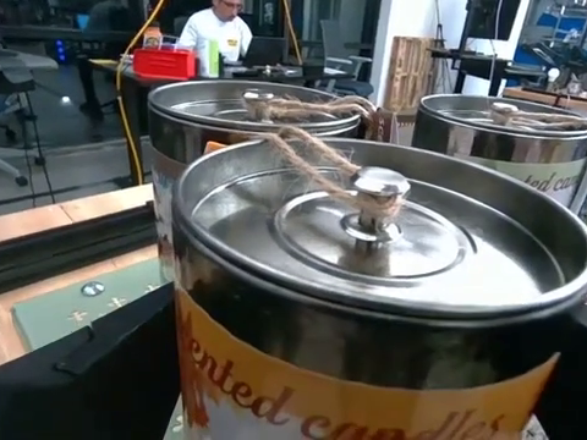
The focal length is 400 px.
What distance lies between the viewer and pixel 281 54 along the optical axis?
2.677 meters

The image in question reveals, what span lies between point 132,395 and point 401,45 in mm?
5430

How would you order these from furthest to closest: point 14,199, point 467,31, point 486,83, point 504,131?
point 486,83 > point 467,31 > point 14,199 > point 504,131

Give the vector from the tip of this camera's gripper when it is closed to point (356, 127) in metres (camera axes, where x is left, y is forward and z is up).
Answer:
(-0.005, 0.026, 0.050)

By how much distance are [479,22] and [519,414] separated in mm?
3524

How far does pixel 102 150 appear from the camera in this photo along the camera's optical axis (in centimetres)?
325.1

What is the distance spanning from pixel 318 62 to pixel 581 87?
1772mm

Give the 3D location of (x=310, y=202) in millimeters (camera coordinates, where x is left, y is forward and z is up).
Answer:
(-4, 87, 4)

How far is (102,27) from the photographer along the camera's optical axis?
3.473m

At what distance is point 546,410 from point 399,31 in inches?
212.10

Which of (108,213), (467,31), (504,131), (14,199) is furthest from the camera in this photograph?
(467,31)

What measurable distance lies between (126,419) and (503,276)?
0.074m

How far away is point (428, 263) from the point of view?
0.073 meters

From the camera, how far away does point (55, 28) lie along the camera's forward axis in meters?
3.328

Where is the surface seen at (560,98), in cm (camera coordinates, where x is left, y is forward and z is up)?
(-156.8, 222.6, 71.5)

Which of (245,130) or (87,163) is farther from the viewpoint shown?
(87,163)

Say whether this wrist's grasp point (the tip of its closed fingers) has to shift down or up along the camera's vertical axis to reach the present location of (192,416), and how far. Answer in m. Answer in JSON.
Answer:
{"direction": "down", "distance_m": 0.019}

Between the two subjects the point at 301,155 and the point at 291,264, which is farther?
the point at 301,155

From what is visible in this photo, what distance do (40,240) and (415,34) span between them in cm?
520.7

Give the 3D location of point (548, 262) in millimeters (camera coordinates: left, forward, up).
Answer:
(-51, 77, -9)

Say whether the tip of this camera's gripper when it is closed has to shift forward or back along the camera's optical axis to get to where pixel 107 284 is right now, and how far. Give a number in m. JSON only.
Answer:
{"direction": "forward", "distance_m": 0.321}

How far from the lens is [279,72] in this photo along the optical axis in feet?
8.231

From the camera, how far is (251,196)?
0.086 m

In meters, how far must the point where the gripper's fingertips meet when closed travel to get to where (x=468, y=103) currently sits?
0.137

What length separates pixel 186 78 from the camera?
1999 millimetres

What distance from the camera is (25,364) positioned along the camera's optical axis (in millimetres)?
62

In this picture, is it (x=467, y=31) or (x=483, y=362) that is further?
(x=467, y=31)
